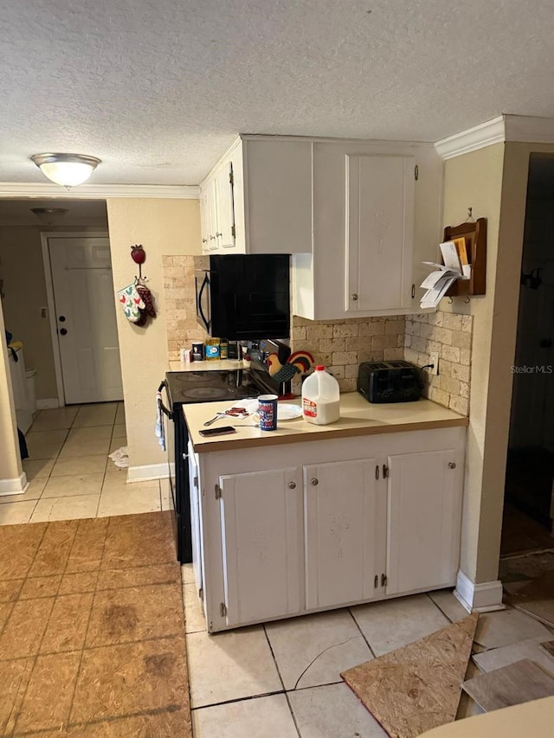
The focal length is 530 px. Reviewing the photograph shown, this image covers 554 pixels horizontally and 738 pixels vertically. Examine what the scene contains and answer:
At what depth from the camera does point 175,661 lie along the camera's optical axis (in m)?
2.14

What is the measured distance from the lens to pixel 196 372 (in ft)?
11.2

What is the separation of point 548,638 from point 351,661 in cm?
85

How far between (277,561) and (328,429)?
61cm

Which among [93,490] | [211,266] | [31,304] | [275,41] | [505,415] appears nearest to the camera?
[275,41]

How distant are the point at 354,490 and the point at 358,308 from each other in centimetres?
84

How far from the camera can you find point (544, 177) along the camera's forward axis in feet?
9.82

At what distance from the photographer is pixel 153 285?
3.74m

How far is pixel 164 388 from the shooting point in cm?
372

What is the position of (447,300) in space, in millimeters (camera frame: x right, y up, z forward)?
(807, 323, 2492)

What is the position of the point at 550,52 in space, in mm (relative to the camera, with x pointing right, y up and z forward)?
(704, 816, 1360)

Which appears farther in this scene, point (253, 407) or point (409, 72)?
point (253, 407)

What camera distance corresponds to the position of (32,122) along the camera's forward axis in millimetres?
1911

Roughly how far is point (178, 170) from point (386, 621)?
8.44ft

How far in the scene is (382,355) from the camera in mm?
2891

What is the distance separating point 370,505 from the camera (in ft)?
7.74

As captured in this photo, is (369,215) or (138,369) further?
(138,369)

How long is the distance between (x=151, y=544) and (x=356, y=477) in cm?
140

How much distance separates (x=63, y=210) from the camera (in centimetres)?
445

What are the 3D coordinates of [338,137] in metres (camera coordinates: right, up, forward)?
(0.26, 1.00, 2.27)

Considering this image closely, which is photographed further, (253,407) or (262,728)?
(253,407)

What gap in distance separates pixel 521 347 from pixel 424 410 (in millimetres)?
1675

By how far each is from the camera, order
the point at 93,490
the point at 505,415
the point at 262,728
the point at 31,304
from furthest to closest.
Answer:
the point at 31,304
the point at 93,490
the point at 505,415
the point at 262,728
